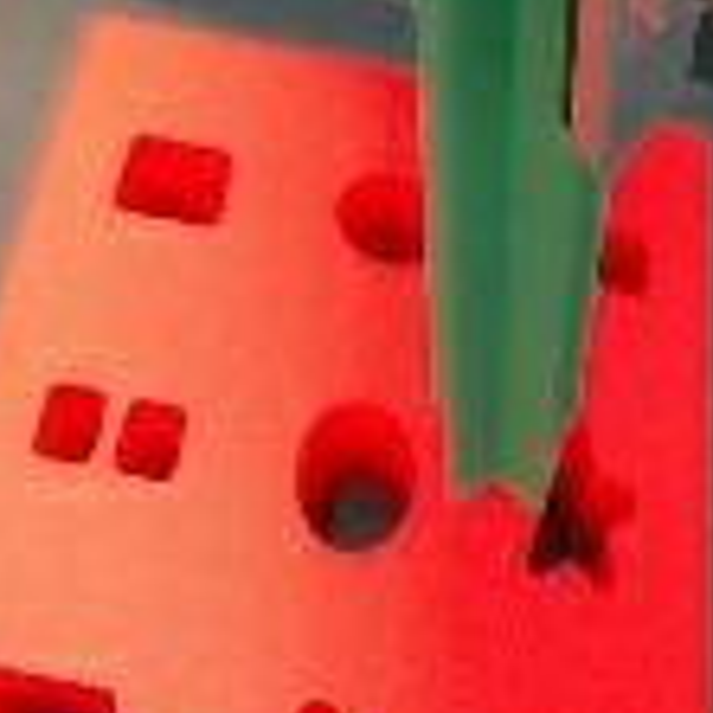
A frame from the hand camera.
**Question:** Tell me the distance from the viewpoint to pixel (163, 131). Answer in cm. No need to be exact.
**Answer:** Approximately 35 centimetres

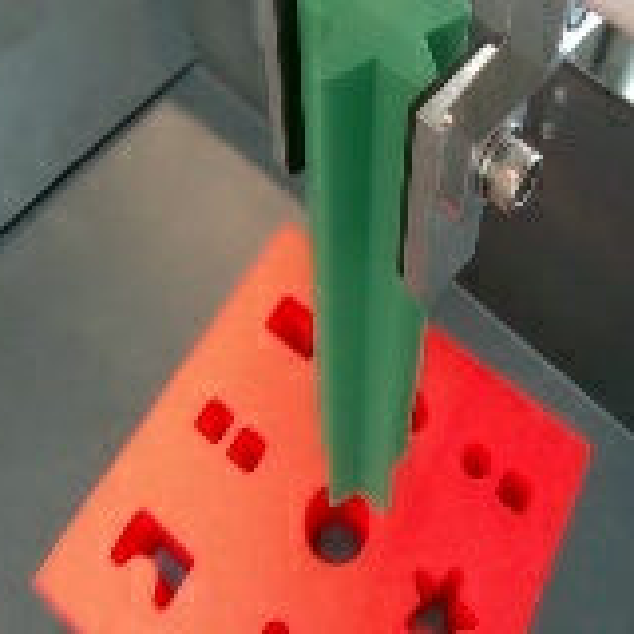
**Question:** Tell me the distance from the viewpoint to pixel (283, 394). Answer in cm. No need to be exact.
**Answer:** Approximately 38 centimetres

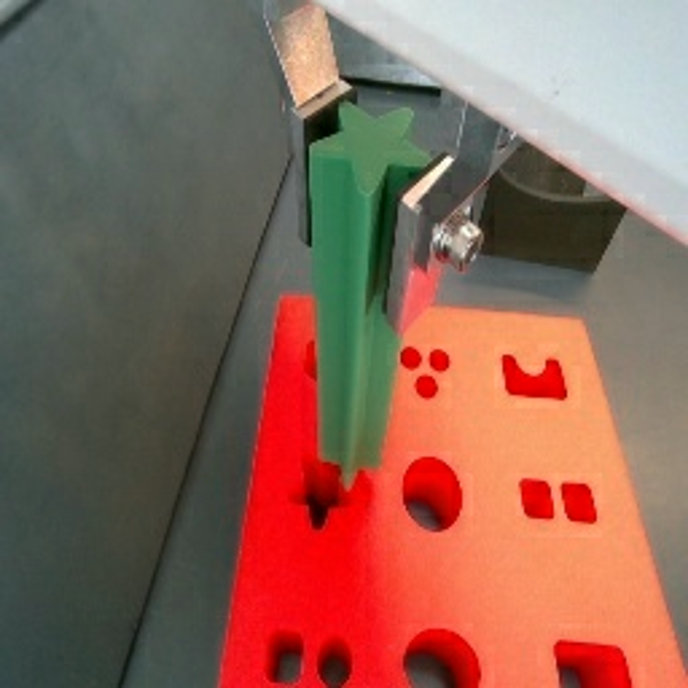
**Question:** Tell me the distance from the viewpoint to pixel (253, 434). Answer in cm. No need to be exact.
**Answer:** Approximately 32 centimetres

